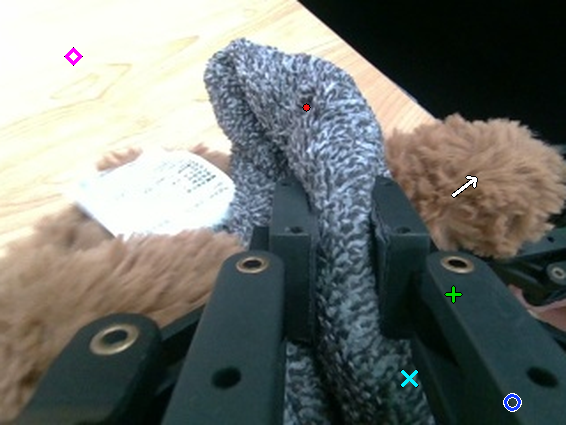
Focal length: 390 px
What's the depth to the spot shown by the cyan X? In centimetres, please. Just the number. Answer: 8.2
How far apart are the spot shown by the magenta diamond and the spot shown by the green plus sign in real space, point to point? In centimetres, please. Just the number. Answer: 29.4
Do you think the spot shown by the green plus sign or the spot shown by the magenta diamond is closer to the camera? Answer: spot shown by the green plus sign
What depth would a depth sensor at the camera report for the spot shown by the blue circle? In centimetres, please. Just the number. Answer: 4.5
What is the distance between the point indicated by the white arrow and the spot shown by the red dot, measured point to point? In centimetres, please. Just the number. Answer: 7.4
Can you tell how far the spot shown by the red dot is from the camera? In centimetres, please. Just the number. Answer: 10.8
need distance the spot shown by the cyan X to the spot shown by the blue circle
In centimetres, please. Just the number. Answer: 4.0
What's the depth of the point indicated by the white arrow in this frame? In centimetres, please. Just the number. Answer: 13.9
